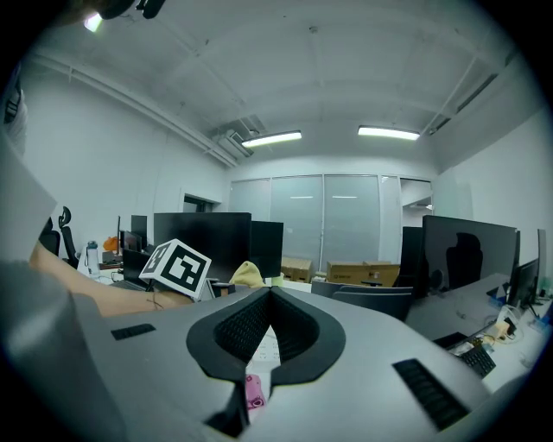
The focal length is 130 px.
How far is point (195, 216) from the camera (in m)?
0.361
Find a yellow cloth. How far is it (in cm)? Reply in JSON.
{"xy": [248, 275], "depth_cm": 29.2}
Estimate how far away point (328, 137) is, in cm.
260.5
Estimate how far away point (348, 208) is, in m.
2.441
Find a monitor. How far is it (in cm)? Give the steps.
Position in the image: (265, 252)
Opposite edges: (265, 277), (267, 222)
Apparent size = √((267 − 265)² + (277 − 222)²) = 55 px
True size ≈ 37.2 cm
Distance = focal length × true size / apparent size = 130 × 37.2 / 55 = 87.9 cm
